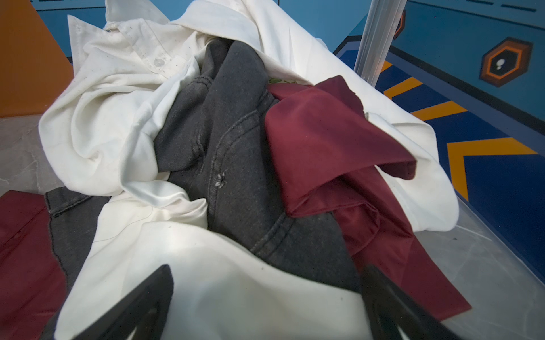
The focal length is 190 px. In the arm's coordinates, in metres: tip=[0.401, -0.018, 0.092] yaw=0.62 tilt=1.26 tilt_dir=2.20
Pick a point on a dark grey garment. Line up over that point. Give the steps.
Dark grey garment: pixel (211, 140)
Spot straight below the gripper: (263, 273)
Offset right in the picture ≈ -0.036 m
Offset up in the picture ≈ 0.076 m
Picture right, in the arm's axes = (cos(yaw), sin(yaw)) = (cos(0.62), sin(0.62)) = (0.814, 0.581)
Picture up, in the arm's axes = (-sin(yaw), cos(yaw)) = (-0.581, 0.814)
Move = offset right · picture right + offset up · picture up = -0.036 · (0.814, 0.581) + 0.076 · (-0.581, 0.814) = (-0.073, 0.041) m
Goal = tip + move = (0.401, -0.018) + (-0.073, 0.041) = (0.328, 0.023) m
Length of the move = √((-0.073)² + 0.041²) = 0.084 m
Already lined up (within 0.02 m)? 0.084 ≥ 0.02, so no
